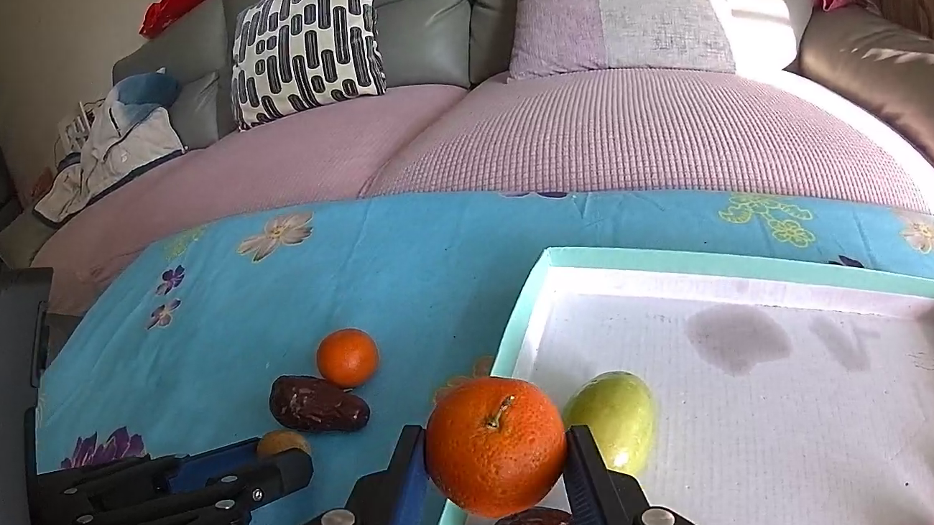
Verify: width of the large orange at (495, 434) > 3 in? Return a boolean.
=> False
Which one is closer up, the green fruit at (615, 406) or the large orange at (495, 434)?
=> The large orange
